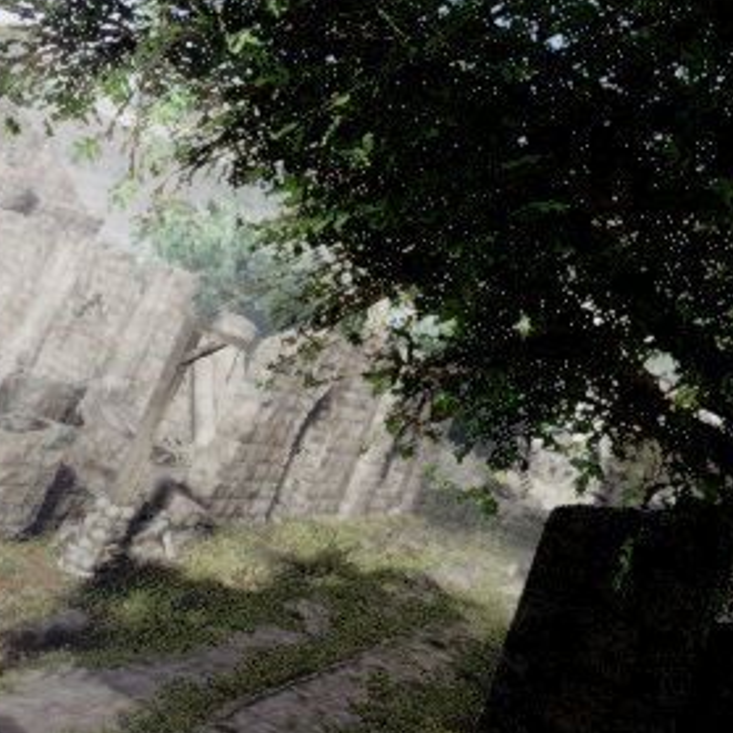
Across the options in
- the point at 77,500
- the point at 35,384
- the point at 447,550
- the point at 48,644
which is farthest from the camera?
the point at 447,550

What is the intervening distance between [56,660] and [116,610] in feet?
5.79

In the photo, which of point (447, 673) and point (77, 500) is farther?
point (77, 500)

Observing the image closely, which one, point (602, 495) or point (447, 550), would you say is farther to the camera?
point (602, 495)

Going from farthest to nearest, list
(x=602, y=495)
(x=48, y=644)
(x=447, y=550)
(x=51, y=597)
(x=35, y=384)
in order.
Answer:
(x=602, y=495), (x=447, y=550), (x=35, y=384), (x=51, y=597), (x=48, y=644)

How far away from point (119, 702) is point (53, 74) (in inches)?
358

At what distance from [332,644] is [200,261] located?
3783 centimetres

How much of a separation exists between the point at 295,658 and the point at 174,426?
18214mm

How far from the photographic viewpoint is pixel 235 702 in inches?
528

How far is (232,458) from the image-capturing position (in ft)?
74.2

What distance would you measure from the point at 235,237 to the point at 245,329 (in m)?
16.4

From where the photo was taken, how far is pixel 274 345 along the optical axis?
76.0 feet

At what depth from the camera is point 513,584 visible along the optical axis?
27241 mm

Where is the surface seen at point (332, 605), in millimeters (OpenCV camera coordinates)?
(-505, 4720, 18897)

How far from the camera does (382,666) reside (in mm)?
16606

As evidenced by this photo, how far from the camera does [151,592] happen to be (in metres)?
15.4

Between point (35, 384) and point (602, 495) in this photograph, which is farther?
point (602, 495)

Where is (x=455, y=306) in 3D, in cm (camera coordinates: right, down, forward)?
(24, -17, 221)

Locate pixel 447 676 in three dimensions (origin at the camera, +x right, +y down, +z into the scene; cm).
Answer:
(171, 566, 1714)

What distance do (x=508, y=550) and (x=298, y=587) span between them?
1353cm

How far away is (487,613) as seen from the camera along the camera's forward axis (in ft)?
73.7

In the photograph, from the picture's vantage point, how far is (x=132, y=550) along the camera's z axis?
18557 millimetres

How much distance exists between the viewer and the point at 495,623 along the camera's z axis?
19947 mm
